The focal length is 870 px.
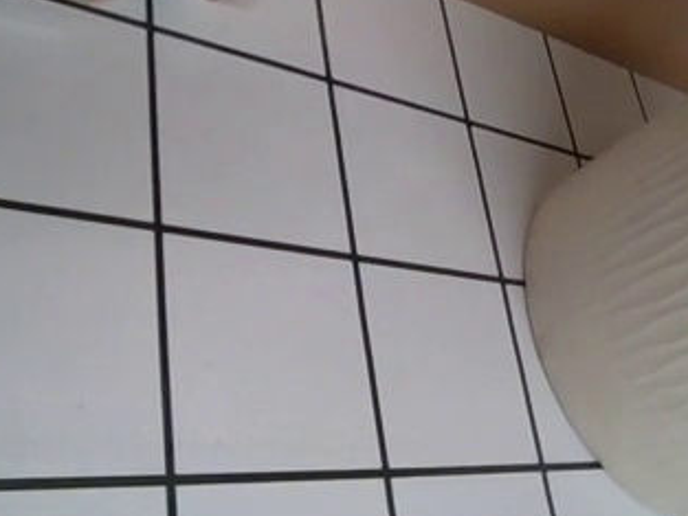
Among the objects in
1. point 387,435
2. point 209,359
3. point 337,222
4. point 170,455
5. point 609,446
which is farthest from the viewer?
point 609,446

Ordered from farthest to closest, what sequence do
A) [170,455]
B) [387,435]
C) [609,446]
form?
1. [609,446]
2. [387,435]
3. [170,455]

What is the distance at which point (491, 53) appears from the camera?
550 millimetres

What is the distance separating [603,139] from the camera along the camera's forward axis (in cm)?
59.2

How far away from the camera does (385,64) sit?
0.481m

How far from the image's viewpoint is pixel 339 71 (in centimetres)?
45.7

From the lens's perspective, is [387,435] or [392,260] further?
[392,260]

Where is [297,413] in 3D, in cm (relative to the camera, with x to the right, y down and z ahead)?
(-1.9, 6.4, 36.0)

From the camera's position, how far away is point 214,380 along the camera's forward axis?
0.342 metres

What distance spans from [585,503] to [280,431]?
18.1 centimetres

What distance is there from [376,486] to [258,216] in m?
0.127

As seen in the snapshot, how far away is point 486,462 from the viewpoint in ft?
1.350

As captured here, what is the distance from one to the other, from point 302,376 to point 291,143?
0.377 ft

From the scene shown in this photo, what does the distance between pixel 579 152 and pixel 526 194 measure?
0.256 feet

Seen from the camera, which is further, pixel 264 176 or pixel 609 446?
pixel 609 446

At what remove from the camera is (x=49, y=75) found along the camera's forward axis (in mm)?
350

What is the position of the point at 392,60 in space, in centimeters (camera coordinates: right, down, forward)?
(2.8, -11.2, 48.7)

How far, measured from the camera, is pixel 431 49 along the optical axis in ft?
1.682

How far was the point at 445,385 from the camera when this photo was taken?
41.5 centimetres

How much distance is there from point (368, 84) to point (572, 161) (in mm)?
167

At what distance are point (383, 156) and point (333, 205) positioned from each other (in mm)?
51

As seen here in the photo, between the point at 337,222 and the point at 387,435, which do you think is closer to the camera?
the point at 387,435

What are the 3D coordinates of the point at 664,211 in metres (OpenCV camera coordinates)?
(0.148, -0.021, 0.396)
